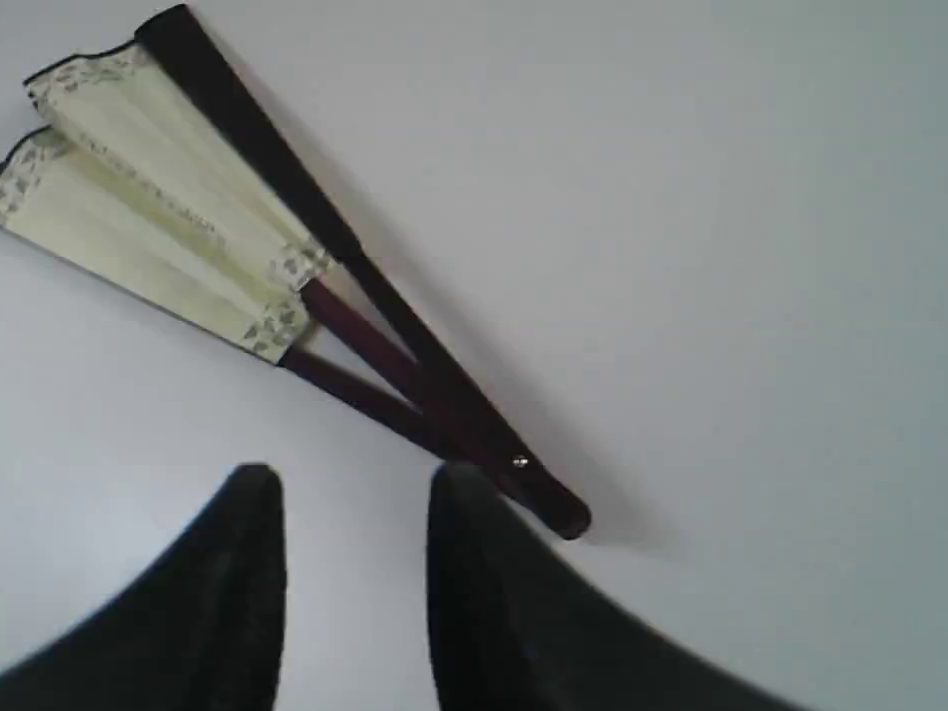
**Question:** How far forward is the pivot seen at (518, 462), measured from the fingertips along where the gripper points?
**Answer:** About 16.2 cm.

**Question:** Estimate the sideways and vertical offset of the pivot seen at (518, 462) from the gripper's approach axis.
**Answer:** Right: 5.5 cm, down: 7.9 cm.

